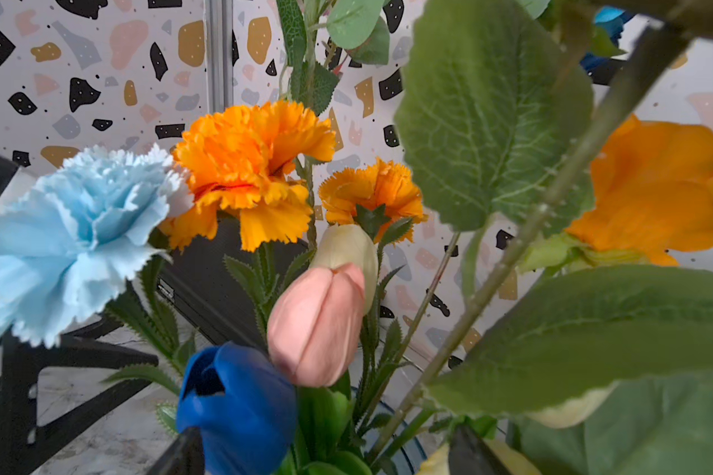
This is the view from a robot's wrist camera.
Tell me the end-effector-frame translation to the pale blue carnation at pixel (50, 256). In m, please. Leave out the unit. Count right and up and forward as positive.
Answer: (-0.077, +0.036, +0.026)
